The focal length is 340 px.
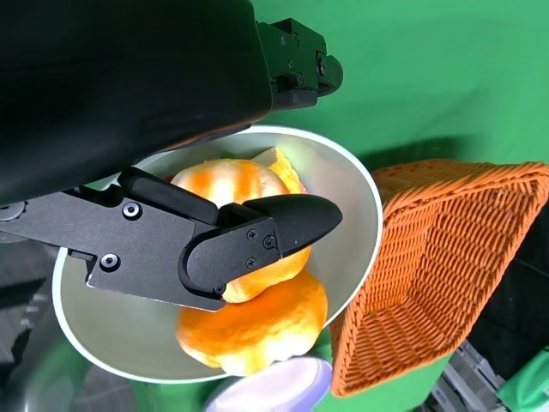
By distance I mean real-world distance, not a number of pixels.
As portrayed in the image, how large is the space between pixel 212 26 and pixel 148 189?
0.049 meters

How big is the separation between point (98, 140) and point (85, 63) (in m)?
0.014

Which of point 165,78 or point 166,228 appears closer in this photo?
point 165,78

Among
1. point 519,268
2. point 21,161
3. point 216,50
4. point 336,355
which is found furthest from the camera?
point 519,268

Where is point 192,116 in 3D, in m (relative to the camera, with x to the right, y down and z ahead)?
(-0.021, -0.022, 0.081)

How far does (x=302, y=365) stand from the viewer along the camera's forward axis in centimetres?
45.7

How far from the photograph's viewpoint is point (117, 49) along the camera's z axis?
0.067 m

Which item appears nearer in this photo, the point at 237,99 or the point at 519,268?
the point at 237,99

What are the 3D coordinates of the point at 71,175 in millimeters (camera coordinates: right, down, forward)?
(-42, -6, 68)

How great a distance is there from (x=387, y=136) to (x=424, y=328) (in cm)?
28.1

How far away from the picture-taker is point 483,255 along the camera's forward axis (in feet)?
1.172

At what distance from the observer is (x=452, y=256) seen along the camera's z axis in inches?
15.19

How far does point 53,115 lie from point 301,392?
0.542m

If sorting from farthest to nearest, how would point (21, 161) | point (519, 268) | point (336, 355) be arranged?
point (519, 268) > point (336, 355) > point (21, 161)

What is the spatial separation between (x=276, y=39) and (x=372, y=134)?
0.625ft

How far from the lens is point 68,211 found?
0.086 m

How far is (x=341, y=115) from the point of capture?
0.277 m

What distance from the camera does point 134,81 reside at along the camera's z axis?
7.0 centimetres

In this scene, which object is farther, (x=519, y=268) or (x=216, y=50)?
(x=519, y=268)

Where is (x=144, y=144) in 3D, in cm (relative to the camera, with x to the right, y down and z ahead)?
(-3.0, -1.4, 7.4)

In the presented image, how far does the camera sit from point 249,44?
95 mm

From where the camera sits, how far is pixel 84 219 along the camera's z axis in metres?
0.088
